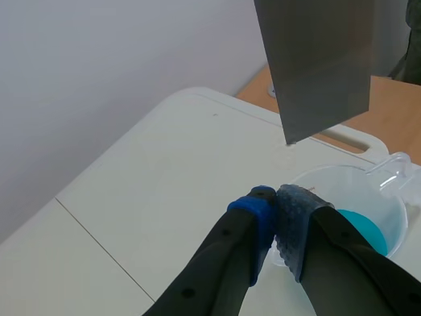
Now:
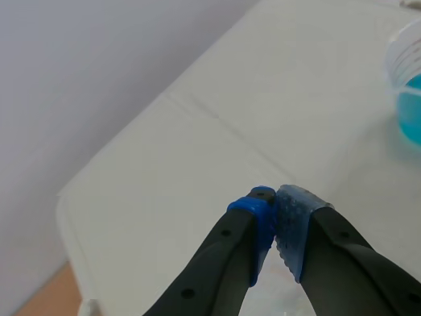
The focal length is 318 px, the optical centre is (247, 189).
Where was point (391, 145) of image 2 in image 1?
[293, 293]
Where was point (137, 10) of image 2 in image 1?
[13, 114]
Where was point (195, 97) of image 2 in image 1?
[79, 220]
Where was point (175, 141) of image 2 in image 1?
[51, 281]
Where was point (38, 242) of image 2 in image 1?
out of view
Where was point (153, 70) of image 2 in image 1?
[37, 174]
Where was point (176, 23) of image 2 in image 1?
[65, 124]
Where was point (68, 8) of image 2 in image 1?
out of view
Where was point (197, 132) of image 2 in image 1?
[79, 269]
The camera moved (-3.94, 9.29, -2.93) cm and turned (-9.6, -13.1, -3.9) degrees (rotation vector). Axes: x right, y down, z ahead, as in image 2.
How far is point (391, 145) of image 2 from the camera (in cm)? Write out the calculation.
Same point in image 1: (293, 293)
Lens distortion: small
With the camera's turn undone = (293, 293) rotated by (9.6, 13.1, 3.9) degrees = (362, 246)
Disparity in y = 246 − 145 = 101 px
Pixels from centre = 246 − 189 = 57 px
Depth = (focal length × move down − pixels from centre × move ahead) / disparity = (318 × 9.29 − 57 × (-2.93)) / 101 = (2954.22 − (-167.01)) / 101 = 3121.23 / 101 = 30.9 cm
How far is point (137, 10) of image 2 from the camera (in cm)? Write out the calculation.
Same point in image 1: (13, 114)
Lens distortion: small
With the camera's turn undone = (13, 114) rotated by (9.6, 13.1, 3.9) degrees = (108, 56)
Disparity in y = 56 − 10 = 46 px
Pixels from centre = 56 − 189 = -133 px
Depth = (focal length × move down − pixels from centre × move ahead) / disparity = (318 × 9.29 − (-133) × (-2.93)) / 46 = (2954.22 − 389.69) / 46 = 2564.53 / 46 = 55.8 cm
